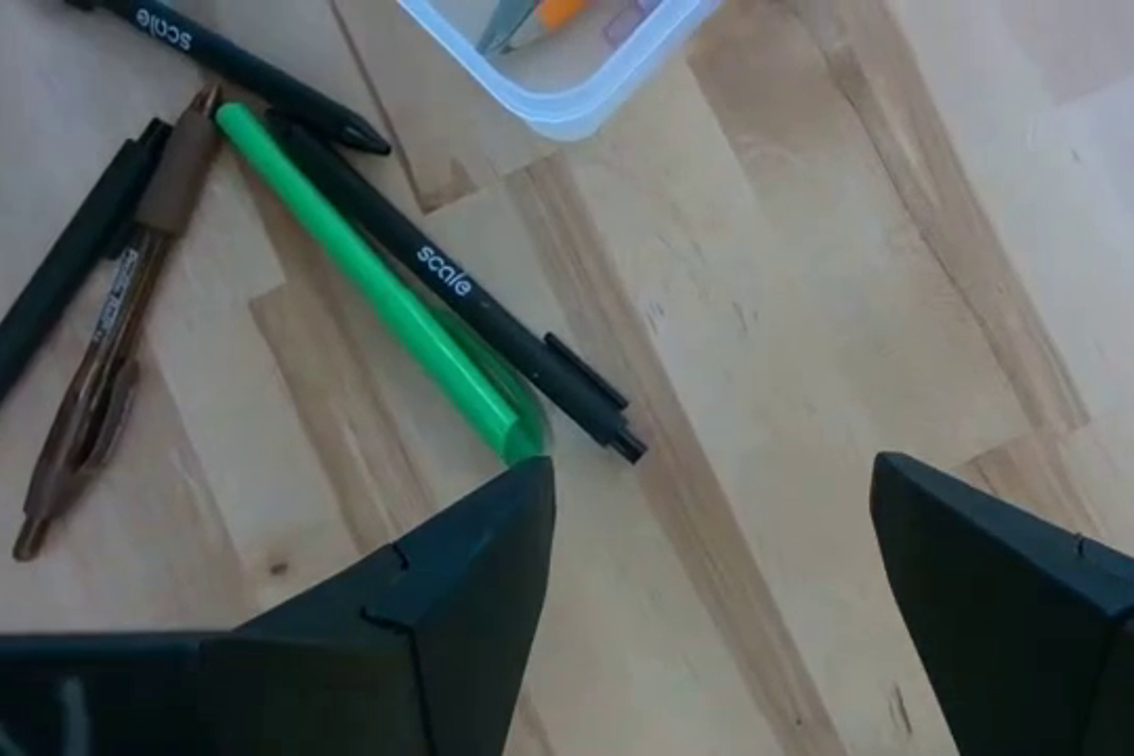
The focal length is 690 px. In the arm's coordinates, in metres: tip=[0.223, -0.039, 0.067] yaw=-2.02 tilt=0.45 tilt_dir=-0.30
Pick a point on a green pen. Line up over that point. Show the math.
Green pen: at (366, 265)
Going straight down, the gripper lands at: (724, 470)
Offset right in the image ≈ -0.098 m
Offset up in the image ≈ 0.056 m
Image right, in the arm's axes = (cos(yaw), sin(yaw)) = (cos(-2.02), sin(-2.02)) = (-0.434, -0.901)
Image up, in the arm's axes = (-sin(yaw), cos(yaw)) = (0.901, -0.434)
Move = offset right · image right + offset up · image up = -0.098 · (-0.434, -0.901) + 0.056 · (0.901, -0.434) = (0.093, 0.064) m
Goal = tip + move = (0.223, -0.039) + (0.093, 0.064) = (0.316, 0.025) m
Length of the move = √(0.093² + 0.064²) = 0.113 m
Already lined up (within 0.02 m)? 0.113 ≥ 0.02, so no
